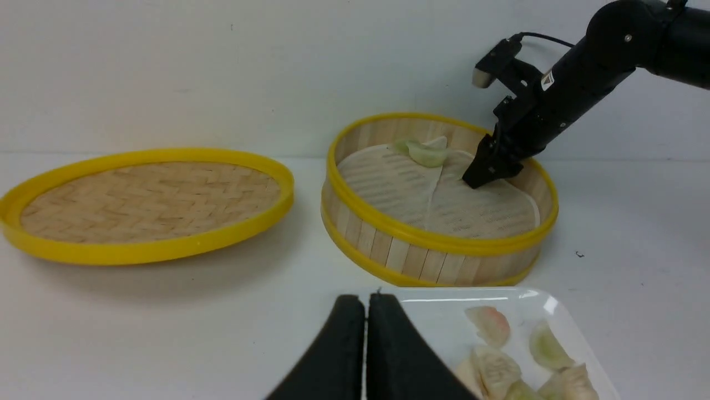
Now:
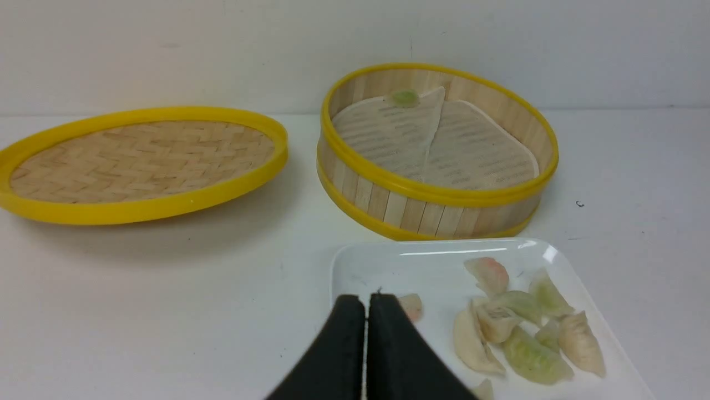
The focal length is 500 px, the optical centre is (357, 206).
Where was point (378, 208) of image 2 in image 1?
[380, 253]
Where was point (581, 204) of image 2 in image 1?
[581, 255]
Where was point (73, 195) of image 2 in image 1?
[81, 233]
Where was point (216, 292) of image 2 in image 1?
[217, 334]
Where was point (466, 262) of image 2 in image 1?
[467, 310]
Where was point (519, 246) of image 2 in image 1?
[520, 296]
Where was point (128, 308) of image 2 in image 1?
[129, 348]
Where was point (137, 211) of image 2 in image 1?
[145, 252]
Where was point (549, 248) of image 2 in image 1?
[549, 298]
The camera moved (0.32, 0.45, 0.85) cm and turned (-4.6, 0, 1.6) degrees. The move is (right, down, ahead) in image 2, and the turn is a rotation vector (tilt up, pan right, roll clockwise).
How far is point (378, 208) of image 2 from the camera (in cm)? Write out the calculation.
Same point in image 1: (380, 253)
Lens distortion: small
Corrected for the turn = (380, 253) rotated by (4.6, 0, -1.6) degrees = (381, 212)
Parallax in y = 212 - 208 = 4 px, too small to triangulate
Estimated depth ~ 49.5 cm
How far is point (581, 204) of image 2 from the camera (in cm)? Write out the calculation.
Same point in image 1: (581, 255)
Lens distortion: small
Corrected for the turn = (581, 255) rotated by (4.6, 0, -1.6) degrees = (581, 208)
Parallax in y = 208 - 204 = 4 px, too small to triangulate
Estimated depth ~ 60.5 cm
